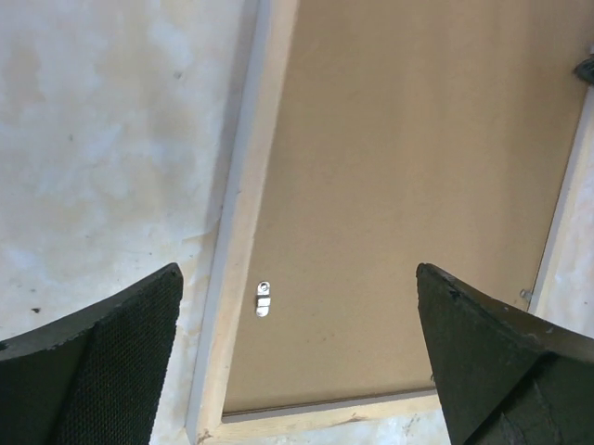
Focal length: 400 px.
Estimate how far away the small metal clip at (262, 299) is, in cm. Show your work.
Actual size ~ 2.4 cm
Opposite edges: (262, 316), (264, 281)
Size in the image = sqrt((264 - 262)**2 + (316 - 281)**2) = 35 px
Distance from the camera = focal length * actual size / size in the image = 400 * 2.4 / 35 = 27.4 cm
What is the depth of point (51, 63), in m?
0.187
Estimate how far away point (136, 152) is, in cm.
21.3
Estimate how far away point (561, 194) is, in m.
0.397
